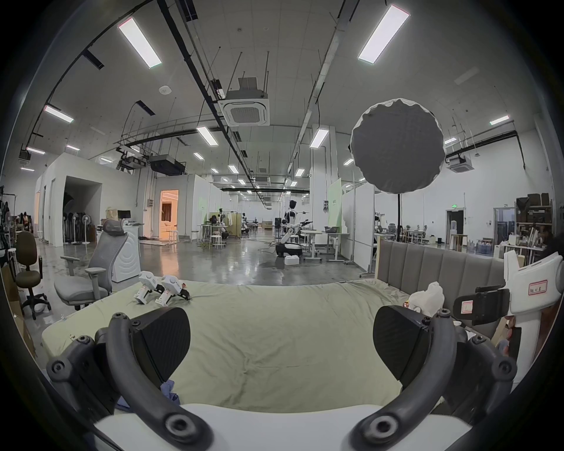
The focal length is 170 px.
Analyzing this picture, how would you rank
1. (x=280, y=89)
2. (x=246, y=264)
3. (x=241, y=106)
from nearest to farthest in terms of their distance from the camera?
(x=241, y=106)
(x=246, y=264)
(x=280, y=89)

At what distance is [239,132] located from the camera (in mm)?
6864

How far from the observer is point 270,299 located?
3.222ft

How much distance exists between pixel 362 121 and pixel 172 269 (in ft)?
12.242

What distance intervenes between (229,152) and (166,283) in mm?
7584

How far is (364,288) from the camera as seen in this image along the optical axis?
1085 millimetres

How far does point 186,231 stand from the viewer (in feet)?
21.178

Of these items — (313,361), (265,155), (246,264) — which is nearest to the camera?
(313,361)

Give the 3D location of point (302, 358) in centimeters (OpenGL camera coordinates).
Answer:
(7.1, -48.2, -47.4)

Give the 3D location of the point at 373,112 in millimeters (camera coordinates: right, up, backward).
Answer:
(682, 851, -934)

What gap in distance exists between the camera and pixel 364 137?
110.3cm

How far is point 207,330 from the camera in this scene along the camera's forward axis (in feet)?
1.974

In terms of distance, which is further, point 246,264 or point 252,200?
point 252,200

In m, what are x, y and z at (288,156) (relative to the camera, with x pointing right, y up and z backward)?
(0.308, 3.632, -8.248)

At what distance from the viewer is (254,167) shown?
335.40 inches

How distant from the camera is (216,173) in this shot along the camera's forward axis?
770.6cm

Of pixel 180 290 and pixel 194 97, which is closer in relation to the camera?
pixel 180 290

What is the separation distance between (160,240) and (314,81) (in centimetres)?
801.8

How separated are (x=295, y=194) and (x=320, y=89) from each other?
17.204 ft

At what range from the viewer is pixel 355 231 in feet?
11.720

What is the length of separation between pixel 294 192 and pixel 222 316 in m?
7.451

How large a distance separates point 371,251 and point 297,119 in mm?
5777

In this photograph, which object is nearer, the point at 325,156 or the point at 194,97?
the point at 194,97
